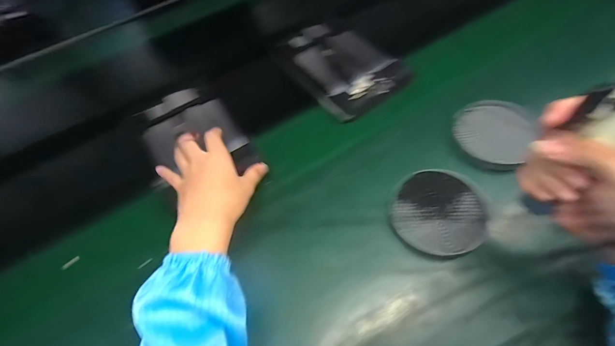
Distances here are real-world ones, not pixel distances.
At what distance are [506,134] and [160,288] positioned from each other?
0.48 metres

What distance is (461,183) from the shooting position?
15.41 inches

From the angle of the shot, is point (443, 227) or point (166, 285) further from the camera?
point (443, 227)

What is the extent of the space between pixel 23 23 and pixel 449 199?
103.8 cm

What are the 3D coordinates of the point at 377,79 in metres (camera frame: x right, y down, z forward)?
(0.116, -0.155, 0.504)

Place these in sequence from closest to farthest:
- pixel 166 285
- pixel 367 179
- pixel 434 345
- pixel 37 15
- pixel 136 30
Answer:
pixel 166 285, pixel 434 345, pixel 367 179, pixel 37 15, pixel 136 30

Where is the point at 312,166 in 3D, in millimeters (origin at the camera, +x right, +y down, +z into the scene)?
(7, -9, 463)

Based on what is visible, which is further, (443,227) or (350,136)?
(350,136)

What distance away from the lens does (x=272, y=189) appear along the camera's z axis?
17.10 inches

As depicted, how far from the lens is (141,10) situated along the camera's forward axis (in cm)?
86.7

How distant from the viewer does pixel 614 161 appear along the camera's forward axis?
0.23 metres

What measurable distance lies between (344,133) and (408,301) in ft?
0.85

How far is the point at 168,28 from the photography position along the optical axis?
92.2 cm

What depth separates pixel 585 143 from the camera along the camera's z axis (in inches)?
9.14

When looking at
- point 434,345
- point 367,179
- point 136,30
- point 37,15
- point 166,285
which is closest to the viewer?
point 166,285

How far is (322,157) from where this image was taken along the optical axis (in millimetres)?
476

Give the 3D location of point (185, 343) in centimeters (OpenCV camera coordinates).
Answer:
(-8.9, 12.6, 22.3)

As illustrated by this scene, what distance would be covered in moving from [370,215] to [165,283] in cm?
26.7

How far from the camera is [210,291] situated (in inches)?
9.98

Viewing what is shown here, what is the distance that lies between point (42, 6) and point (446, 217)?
1.03 m

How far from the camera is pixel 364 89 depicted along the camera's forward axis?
0.51 m

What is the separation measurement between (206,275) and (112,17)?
0.91 metres

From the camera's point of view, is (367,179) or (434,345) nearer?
(434,345)
